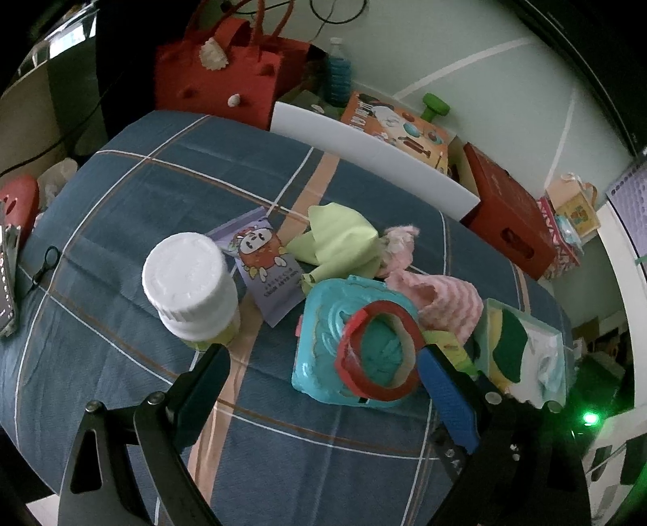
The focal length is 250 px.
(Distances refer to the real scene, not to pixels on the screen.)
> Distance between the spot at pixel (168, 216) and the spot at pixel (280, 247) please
approx. 13.6 centimetres
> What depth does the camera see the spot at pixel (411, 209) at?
approx. 35.9 centimetres
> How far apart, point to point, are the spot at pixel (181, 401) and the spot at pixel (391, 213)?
approx. 33.6 centimetres
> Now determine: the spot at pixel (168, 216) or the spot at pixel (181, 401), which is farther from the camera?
the spot at pixel (168, 216)
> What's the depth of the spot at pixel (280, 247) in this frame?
approx. 22.4 centimetres
